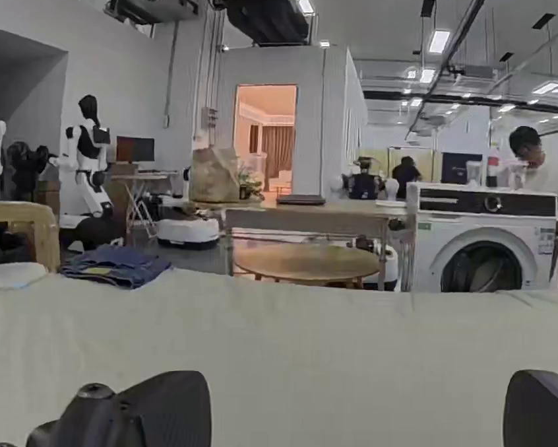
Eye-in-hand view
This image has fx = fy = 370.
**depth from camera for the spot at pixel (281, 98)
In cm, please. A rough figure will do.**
Estimated at 656 cm.

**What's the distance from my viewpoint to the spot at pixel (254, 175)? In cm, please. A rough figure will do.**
I'd estimate 197 cm.

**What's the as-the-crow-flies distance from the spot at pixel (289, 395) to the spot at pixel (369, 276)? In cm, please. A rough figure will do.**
They're about 133 cm apart.

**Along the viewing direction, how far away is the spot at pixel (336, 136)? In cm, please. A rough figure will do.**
The camera is 620 cm from the spot at pixel (336, 136).

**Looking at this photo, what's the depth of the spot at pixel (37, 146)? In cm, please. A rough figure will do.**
439 cm from the camera.

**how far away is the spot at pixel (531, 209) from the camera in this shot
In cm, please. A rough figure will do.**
It's 122 cm away.

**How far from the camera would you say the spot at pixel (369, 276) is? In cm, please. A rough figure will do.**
Around 176 cm.

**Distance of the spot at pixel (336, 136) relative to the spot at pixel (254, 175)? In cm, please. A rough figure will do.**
~453 cm

